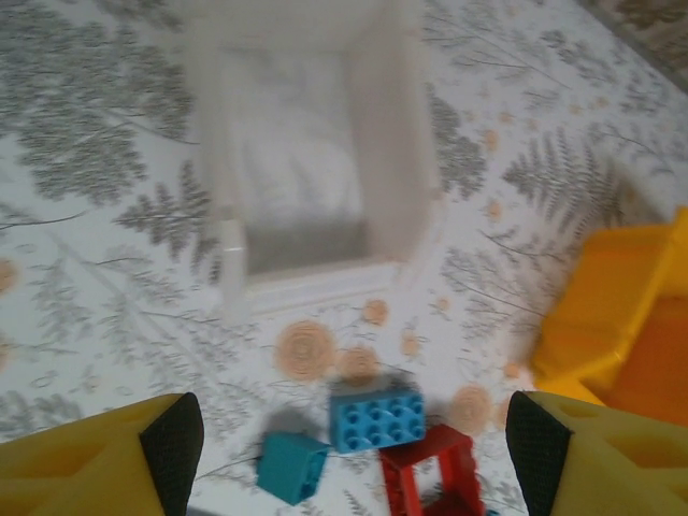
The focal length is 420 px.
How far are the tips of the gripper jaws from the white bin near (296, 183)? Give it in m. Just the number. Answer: 0.206
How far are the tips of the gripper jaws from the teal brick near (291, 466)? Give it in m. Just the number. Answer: 0.178
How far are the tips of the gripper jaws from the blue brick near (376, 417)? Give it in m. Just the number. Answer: 0.193
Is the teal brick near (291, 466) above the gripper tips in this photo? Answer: no
